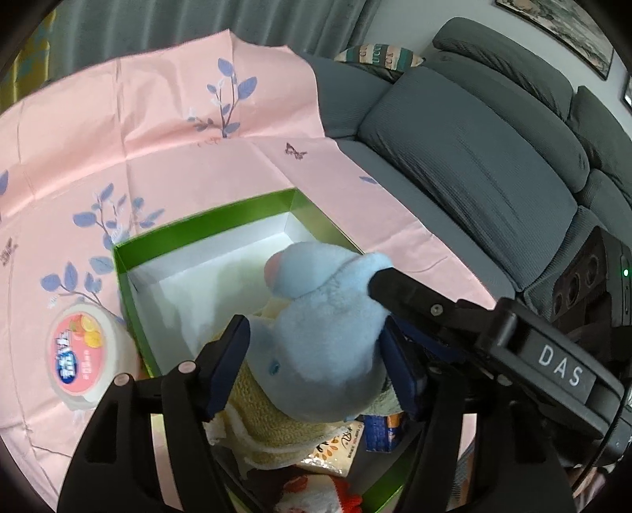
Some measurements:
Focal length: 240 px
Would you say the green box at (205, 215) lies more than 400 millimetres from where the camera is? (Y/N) N
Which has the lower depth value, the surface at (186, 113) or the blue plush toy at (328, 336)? blue plush toy at (328, 336)
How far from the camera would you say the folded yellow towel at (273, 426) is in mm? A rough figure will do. 105
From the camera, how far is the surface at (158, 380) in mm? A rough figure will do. 67
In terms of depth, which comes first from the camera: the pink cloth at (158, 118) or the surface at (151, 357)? surface at (151, 357)
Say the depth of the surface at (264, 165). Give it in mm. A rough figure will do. 396
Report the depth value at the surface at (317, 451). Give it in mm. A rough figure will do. 131
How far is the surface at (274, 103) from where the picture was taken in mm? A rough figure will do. 454
